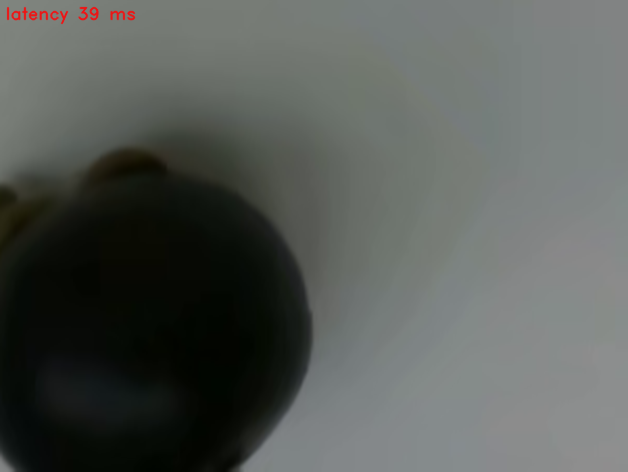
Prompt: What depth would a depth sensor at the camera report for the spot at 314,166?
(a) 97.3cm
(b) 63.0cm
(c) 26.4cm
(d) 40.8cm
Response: c

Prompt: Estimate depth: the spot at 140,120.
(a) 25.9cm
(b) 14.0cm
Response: a

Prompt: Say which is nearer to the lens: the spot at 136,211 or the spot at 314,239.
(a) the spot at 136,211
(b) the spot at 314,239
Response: a

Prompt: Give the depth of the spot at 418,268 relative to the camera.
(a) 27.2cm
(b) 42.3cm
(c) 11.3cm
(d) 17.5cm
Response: a

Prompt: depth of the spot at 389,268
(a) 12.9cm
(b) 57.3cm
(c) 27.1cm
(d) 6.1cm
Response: c

